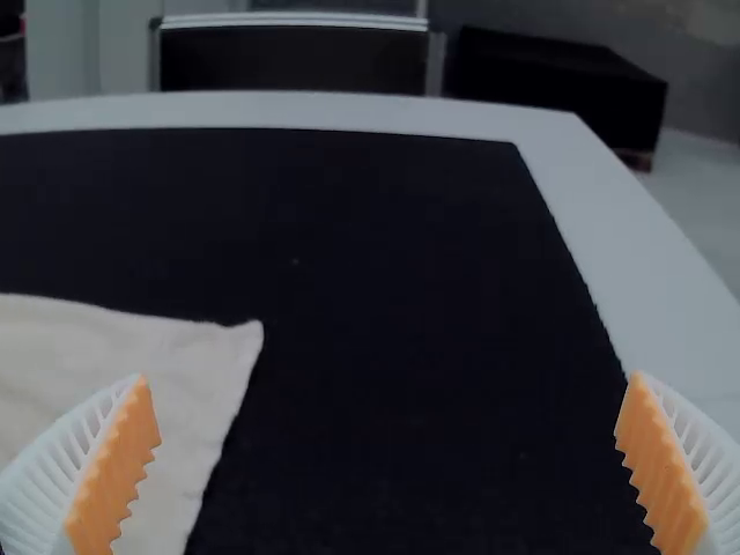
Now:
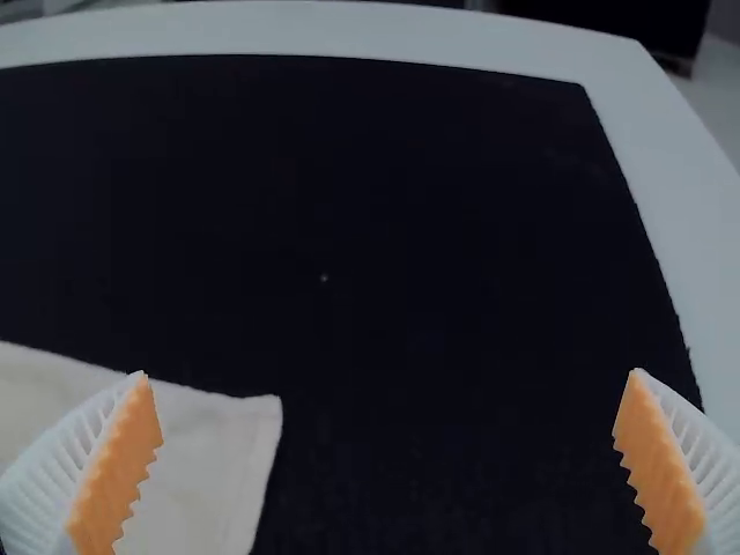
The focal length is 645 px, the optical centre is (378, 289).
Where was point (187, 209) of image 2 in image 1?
[190, 220]
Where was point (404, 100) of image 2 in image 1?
[363, 155]
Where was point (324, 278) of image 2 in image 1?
[297, 259]
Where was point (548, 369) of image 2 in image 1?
[473, 313]
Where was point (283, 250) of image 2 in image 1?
[266, 244]
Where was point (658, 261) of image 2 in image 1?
[572, 254]
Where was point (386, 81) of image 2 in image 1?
[349, 143]
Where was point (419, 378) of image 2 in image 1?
[369, 316]
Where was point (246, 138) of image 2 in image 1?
[236, 178]
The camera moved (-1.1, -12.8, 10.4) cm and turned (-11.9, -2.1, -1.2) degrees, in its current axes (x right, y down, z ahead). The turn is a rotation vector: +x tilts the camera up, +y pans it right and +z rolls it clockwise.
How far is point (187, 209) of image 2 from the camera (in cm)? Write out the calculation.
Match in image 1: (190, 220)
Lens distortion: too large to triangulate
Estimated depth ≈ 45.8 cm
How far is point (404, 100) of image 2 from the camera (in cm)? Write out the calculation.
Match in image 1: (363, 155)
Lens distortion: too large to triangulate
Estimated depth ≈ 60.6 cm
